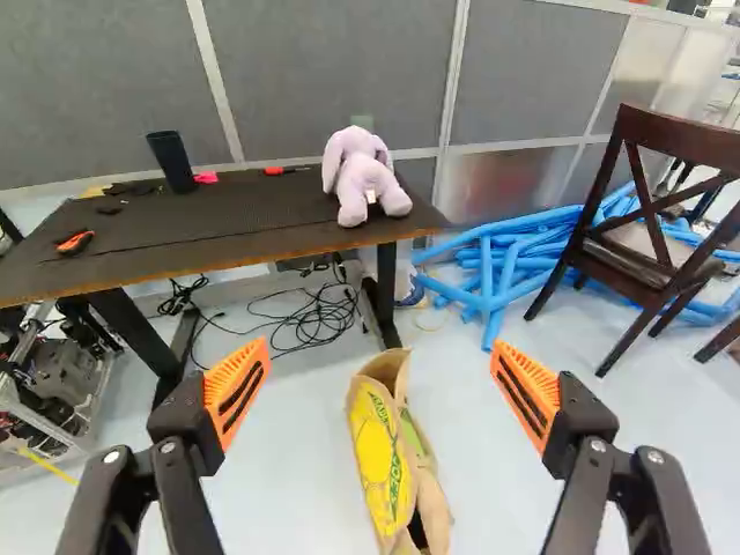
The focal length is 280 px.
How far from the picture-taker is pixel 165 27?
84.3 cm

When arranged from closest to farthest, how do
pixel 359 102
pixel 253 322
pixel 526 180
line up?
pixel 359 102
pixel 253 322
pixel 526 180

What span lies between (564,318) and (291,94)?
1568mm

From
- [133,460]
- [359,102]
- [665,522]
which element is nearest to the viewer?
[665,522]

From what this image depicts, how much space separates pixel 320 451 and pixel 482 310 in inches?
33.52

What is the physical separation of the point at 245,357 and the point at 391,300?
3.311 ft

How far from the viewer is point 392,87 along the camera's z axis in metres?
1.122

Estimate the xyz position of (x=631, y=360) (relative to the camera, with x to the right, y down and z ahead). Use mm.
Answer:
(1101, 316, 1170)

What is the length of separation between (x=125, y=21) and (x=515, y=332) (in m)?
1.812

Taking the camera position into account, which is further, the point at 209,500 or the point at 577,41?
the point at 577,41

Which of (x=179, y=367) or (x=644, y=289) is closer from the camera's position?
(x=644, y=289)

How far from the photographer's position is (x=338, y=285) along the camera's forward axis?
1.546m

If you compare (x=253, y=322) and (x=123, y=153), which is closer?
(x=123, y=153)

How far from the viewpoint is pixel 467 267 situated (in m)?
1.559

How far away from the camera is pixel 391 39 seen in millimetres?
1028

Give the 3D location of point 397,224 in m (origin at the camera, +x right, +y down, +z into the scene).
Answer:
(0.050, -0.167, 0.738)

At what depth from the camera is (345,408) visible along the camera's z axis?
1.003 m

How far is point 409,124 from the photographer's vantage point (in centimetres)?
122.2

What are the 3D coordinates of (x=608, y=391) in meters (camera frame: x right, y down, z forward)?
(0.904, 0.408, 1.060)

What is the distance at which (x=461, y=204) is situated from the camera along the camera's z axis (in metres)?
1.521

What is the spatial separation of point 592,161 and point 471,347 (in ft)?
4.462

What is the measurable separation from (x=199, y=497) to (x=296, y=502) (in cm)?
91.9

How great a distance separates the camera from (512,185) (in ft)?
5.057
